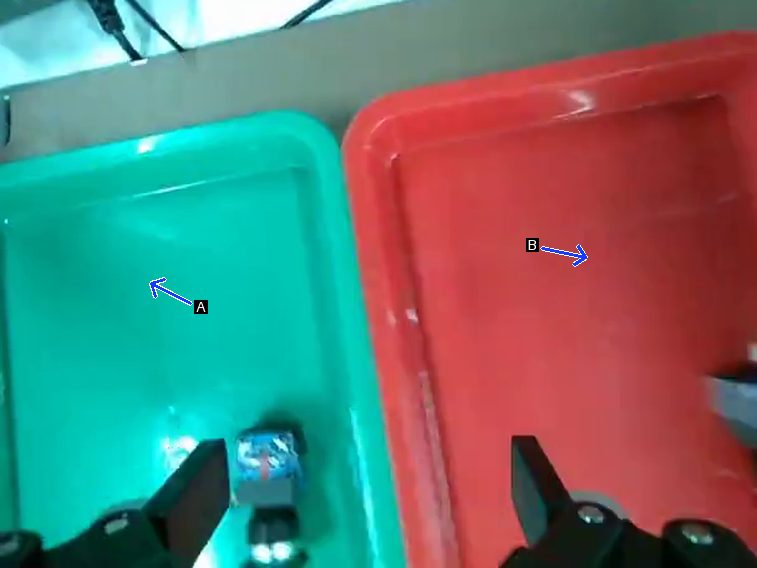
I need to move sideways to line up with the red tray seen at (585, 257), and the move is 121 mm right.
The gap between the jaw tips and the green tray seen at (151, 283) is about 218 mm.
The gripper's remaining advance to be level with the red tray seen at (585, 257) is 143 mm.
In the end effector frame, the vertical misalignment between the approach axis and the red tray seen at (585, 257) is 47 mm up.
